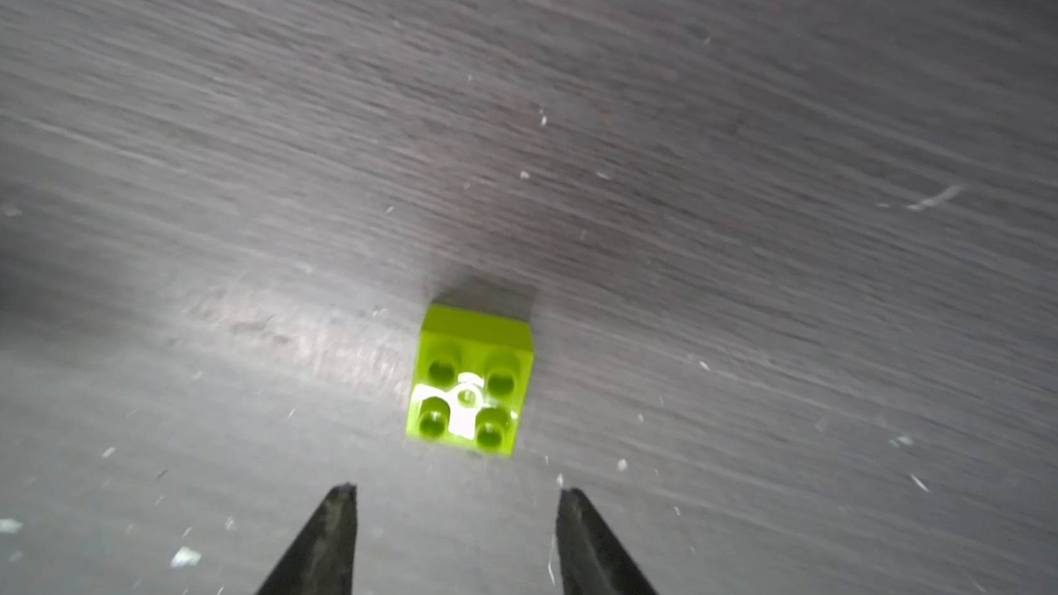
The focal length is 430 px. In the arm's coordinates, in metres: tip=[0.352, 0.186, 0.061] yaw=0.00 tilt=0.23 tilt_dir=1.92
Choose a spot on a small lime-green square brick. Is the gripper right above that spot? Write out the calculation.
Small lime-green square brick: pixel (469, 388)
Where the gripper would land: (501, 437)
Offset right in the image ≈ -0.009 m
Offset up in the image ≈ 0.013 m
Image right, in the arm's axes = (cos(yaw), sin(yaw)) = (cos(0.00), sin(0.00)) = (1.000, 0.000)
Image up, in the arm's axes = (-sin(yaw), cos(yaw)) = (0.000, 1.000)
Move = offset right × image right + offset up × image up = -0.009 × (1.000, 0.000) + 0.013 × (0.000, 1.000) = (-0.009, 0.013) m
Goal = tip + move = (0.352, 0.186) + (-0.009, 0.013) = (0.343, 0.199) m
Distance to move = √((-0.009)² + 0.013²) = 0.016 m
Lined up (within 0.02 m)? 0.016 < 0.02, so yes
